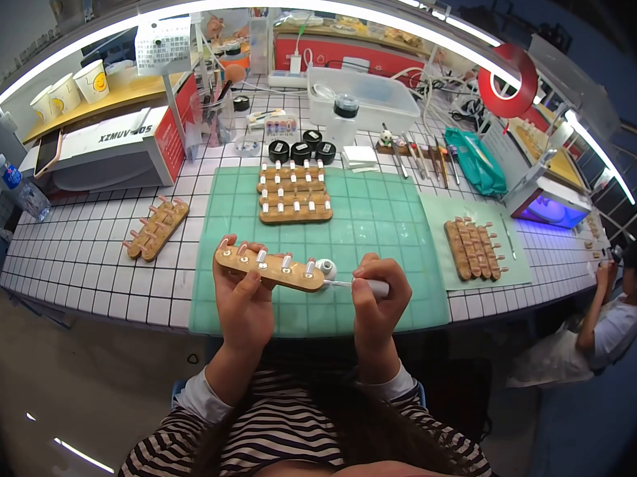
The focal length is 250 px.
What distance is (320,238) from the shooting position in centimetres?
38.8

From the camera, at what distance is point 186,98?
1.268ft

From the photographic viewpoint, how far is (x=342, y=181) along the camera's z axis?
45.2 cm

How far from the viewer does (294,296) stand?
340 mm

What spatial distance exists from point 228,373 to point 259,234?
0.208m

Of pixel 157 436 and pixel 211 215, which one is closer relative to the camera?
pixel 157 436

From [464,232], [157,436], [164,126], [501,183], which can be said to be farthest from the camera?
[501,183]

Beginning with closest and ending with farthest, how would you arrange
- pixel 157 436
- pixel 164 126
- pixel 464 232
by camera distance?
pixel 157 436 → pixel 164 126 → pixel 464 232

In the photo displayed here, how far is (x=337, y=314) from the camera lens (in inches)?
13.22

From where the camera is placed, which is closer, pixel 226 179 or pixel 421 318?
pixel 421 318

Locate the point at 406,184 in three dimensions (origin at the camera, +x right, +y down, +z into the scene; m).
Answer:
(0.177, -0.107, 0.473)

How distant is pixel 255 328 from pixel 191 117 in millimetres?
413

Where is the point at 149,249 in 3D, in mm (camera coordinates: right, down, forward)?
(-260, 15, 324)

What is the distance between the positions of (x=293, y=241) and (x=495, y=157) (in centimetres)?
56.7

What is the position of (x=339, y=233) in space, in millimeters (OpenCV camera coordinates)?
(34, -9, 397)

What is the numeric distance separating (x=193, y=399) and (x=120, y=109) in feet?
1.686

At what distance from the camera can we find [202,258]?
1.126 ft

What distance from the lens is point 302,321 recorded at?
1.068 ft

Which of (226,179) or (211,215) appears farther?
(226,179)

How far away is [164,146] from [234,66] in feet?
0.618

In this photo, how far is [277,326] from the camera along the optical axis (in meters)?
0.314

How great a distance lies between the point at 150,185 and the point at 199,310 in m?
0.270

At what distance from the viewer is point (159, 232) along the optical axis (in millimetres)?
338
